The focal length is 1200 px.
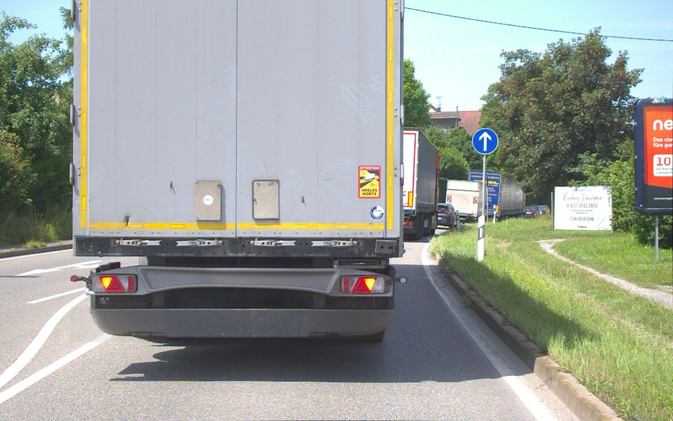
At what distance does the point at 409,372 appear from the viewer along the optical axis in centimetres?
985

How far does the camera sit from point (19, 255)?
85.5 ft

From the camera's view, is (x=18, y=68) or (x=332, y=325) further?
(x=18, y=68)

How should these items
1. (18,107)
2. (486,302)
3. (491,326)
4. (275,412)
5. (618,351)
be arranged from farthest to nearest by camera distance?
(18,107) → (486,302) → (491,326) → (618,351) → (275,412)

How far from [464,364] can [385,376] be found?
116 cm

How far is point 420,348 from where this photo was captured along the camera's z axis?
11.7 m

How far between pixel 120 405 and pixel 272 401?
3.57ft

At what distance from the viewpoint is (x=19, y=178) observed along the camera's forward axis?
1244 inches

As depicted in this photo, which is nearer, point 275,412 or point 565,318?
point 275,412

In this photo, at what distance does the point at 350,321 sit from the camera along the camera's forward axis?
9.25 m

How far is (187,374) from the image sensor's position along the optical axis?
9811 mm

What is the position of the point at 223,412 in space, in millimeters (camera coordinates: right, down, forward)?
(-763, 1409, 8292)

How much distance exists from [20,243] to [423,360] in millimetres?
20670

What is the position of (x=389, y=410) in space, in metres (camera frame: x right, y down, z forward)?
(0.40, 1.45, 8.58)

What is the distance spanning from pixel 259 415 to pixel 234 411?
18 cm

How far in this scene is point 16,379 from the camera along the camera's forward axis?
9.68 metres

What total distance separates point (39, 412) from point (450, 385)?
10.4ft

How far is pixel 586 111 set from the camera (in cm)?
5195

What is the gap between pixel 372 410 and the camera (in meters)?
8.71

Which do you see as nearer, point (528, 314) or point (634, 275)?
point (528, 314)

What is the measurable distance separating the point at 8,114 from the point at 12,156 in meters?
3.99

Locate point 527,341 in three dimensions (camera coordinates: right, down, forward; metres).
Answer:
(1.81, 1.25, 11.24)

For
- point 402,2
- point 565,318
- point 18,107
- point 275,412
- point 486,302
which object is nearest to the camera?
point 275,412
